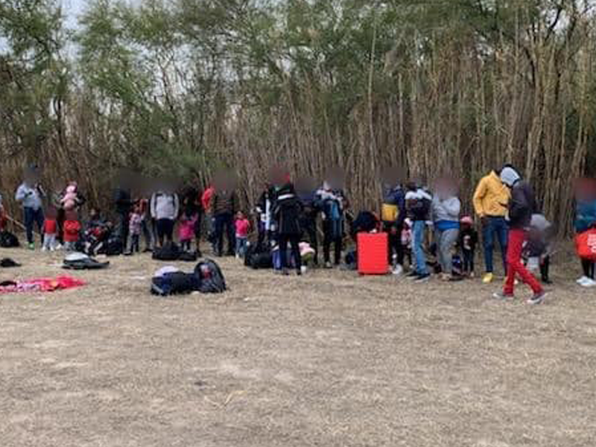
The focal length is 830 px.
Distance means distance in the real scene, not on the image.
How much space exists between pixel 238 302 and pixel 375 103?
6698mm

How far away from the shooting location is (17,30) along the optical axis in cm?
2120

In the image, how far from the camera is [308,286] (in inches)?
457

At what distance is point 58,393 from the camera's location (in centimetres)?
607

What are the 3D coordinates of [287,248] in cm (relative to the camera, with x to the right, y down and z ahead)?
(-17, 40, 1326)

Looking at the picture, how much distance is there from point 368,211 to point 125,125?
26.0 feet

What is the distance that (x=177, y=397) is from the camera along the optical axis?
19.5 feet

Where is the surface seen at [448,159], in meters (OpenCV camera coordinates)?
(2.56, -1.09, 14.16)

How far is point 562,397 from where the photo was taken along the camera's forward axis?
615 centimetres

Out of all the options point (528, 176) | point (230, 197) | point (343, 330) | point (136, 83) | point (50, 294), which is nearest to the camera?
point (343, 330)

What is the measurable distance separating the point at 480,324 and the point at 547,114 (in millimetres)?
5964

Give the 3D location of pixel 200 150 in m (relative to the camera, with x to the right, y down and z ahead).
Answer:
(-2.19, -1.62, 18.62)

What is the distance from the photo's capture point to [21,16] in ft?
69.2

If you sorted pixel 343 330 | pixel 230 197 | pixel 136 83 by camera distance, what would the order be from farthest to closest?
pixel 136 83 > pixel 230 197 > pixel 343 330

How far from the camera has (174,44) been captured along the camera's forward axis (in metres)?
19.5

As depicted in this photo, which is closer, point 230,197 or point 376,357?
point 376,357

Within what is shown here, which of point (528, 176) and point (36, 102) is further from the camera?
point (36, 102)

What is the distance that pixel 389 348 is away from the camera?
25.1ft

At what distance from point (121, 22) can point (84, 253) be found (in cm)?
686

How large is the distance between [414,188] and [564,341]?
4.99m

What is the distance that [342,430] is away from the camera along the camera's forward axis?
208 inches

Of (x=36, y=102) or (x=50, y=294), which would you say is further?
(x=36, y=102)

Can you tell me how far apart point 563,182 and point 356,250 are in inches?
146
